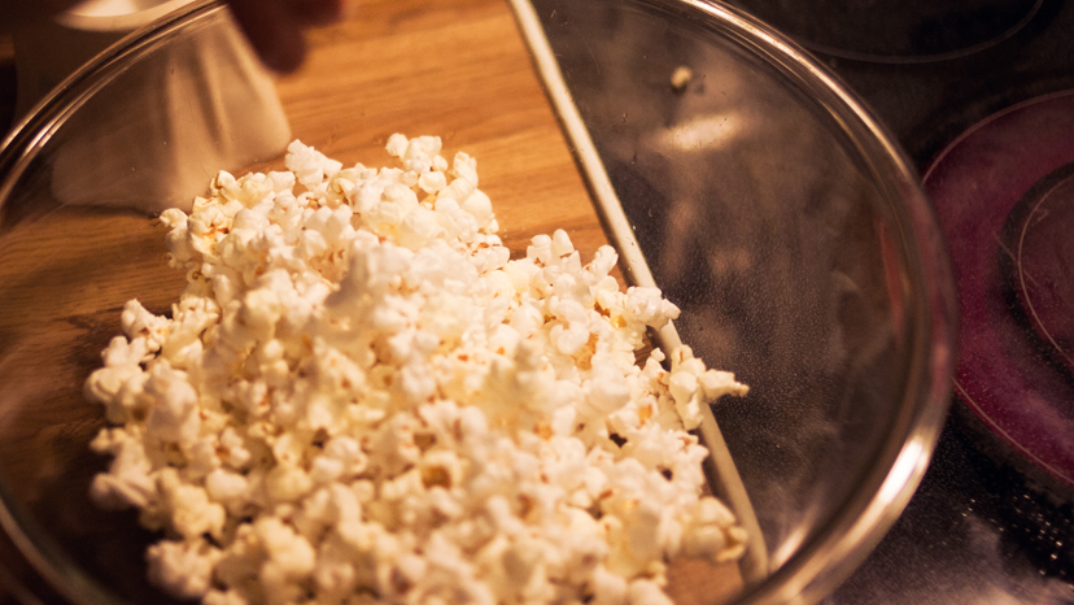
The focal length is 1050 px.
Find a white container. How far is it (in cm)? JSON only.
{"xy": [158, 99], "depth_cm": 34.8}
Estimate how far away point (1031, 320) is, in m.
0.351
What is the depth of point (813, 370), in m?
0.321
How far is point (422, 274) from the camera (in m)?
0.301
